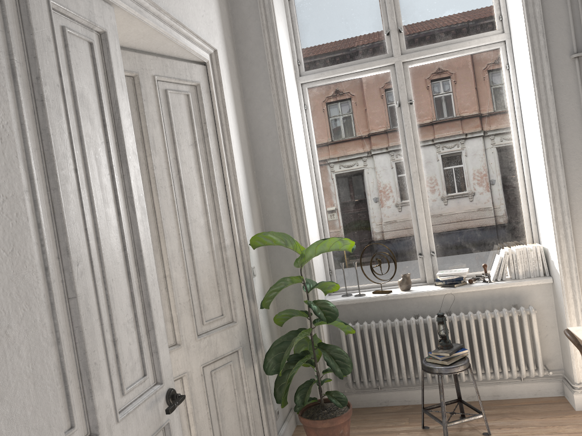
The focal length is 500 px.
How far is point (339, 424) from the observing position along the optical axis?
3454 millimetres

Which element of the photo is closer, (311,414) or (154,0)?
(154,0)

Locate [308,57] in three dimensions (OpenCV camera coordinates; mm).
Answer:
(158, -1462, 4454)

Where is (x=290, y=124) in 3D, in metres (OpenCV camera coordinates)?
(-0.01, -0.78, 4.00)

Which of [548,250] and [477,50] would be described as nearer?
[548,250]

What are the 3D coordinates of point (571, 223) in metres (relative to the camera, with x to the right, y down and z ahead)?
(1.98, 0.01, 3.56)

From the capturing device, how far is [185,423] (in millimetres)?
2953

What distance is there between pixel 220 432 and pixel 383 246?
1935 mm

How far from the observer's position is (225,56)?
3.79m

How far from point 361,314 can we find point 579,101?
2.28 metres

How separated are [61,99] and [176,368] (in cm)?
169

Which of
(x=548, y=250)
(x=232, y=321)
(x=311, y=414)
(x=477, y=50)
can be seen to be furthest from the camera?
(x=477, y=50)

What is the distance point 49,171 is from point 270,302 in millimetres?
2003

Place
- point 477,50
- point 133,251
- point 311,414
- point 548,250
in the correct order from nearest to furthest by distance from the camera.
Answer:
1. point 133,251
2. point 311,414
3. point 548,250
4. point 477,50

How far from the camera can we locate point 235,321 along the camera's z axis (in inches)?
132

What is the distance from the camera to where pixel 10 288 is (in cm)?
149

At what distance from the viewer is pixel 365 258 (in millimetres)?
4453

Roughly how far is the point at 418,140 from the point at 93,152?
294cm

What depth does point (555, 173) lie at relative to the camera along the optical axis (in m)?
3.60

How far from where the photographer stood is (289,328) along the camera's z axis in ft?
13.5

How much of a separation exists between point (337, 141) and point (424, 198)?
2.97ft

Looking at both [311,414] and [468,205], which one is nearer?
[311,414]

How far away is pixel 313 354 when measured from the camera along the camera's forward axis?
12.6 ft
